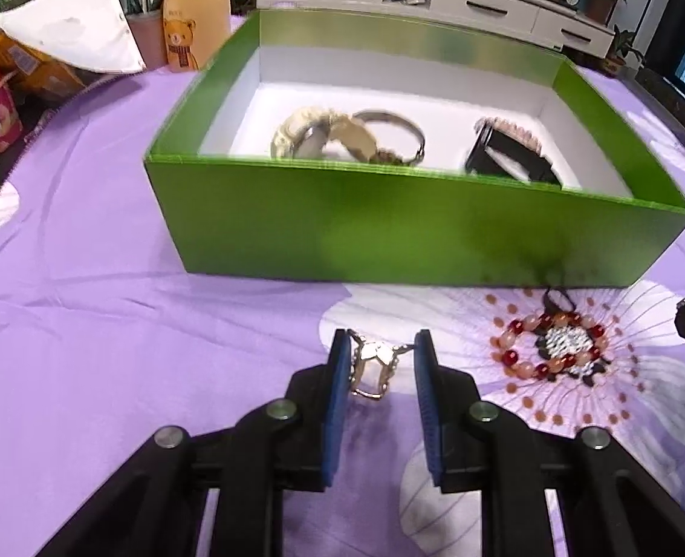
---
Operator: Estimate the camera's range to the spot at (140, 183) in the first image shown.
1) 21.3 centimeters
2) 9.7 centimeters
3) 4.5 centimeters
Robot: 1
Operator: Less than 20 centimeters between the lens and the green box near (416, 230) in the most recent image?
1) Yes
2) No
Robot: 1
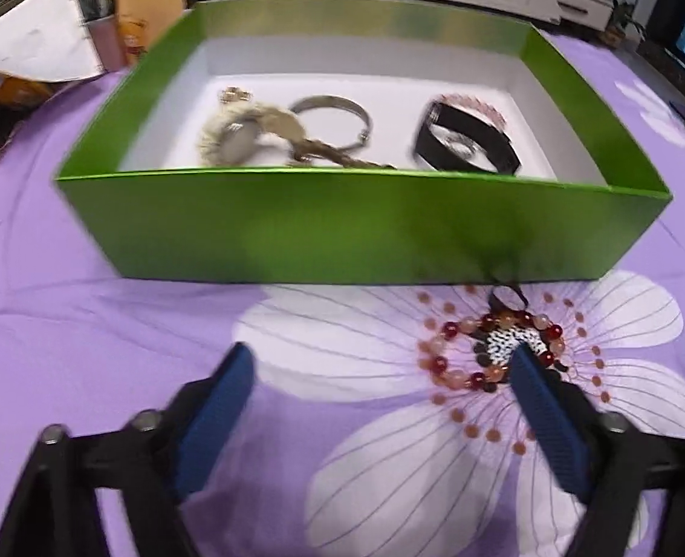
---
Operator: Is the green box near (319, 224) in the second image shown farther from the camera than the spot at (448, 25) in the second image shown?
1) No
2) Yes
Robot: 1
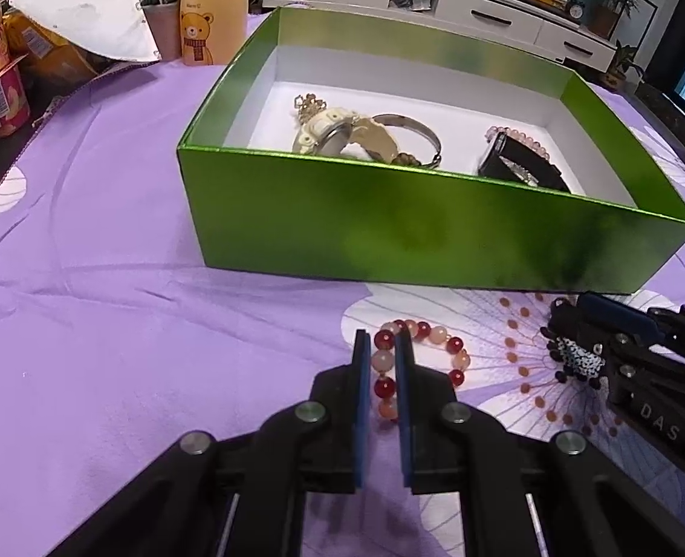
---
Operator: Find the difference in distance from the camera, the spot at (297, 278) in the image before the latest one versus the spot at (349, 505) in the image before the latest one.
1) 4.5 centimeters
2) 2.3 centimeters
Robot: 1
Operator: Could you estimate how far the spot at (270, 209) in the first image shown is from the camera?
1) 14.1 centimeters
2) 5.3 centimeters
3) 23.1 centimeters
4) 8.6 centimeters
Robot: 1
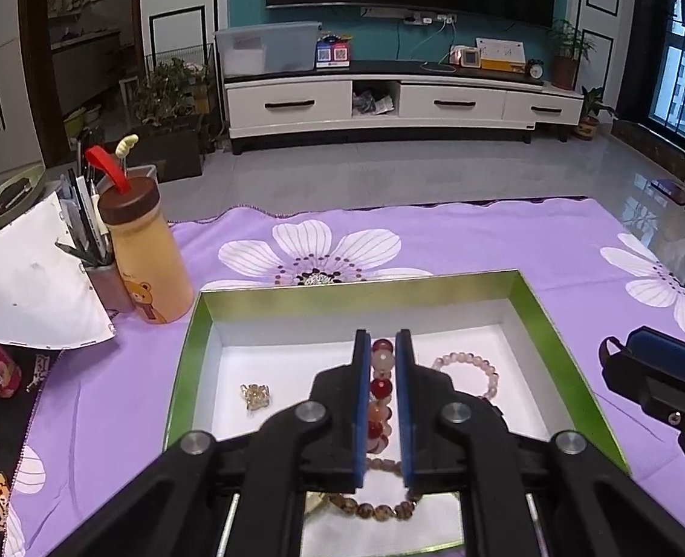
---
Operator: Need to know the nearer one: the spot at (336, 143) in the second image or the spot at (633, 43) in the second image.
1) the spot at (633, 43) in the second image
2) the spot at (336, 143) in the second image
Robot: 2
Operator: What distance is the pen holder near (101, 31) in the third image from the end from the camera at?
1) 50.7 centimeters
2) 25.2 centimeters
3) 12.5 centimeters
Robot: 2
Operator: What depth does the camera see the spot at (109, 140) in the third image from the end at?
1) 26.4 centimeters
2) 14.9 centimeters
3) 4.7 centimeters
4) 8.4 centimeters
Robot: 2
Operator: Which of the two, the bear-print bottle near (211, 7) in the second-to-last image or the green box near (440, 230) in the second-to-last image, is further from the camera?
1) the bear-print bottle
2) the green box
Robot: 1
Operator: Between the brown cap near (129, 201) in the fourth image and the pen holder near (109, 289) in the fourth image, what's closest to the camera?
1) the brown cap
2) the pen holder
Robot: 1
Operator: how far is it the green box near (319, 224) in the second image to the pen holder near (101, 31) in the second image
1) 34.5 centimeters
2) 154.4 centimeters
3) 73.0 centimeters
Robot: 1
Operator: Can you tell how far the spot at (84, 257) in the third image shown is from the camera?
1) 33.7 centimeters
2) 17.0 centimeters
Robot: 2
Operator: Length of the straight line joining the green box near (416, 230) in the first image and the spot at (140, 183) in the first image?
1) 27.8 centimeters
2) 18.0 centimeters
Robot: 2
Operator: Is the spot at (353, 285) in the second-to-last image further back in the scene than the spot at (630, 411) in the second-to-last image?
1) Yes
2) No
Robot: 1
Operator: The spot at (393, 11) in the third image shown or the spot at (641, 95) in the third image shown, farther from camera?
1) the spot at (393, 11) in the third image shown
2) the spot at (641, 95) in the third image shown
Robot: 2
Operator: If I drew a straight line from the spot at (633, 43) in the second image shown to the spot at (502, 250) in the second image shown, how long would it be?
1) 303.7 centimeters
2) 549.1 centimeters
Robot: 1
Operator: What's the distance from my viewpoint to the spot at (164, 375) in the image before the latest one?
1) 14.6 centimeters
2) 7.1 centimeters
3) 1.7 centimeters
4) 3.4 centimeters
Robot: 1
